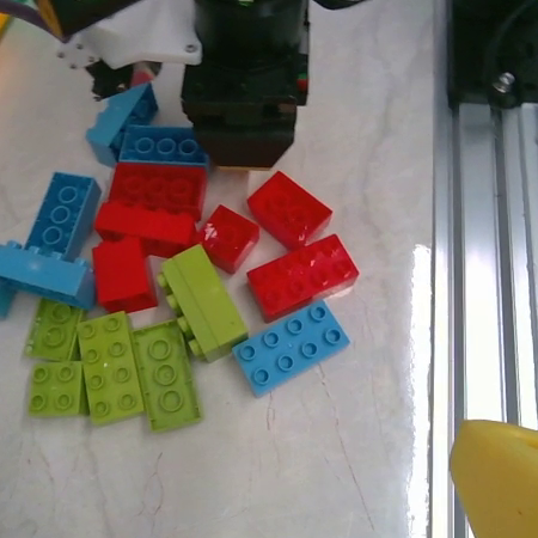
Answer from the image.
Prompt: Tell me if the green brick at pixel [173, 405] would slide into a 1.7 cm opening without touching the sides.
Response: no

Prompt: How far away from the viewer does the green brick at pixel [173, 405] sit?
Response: around 28.2 cm

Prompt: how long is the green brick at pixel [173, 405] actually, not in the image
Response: around 6.4 cm

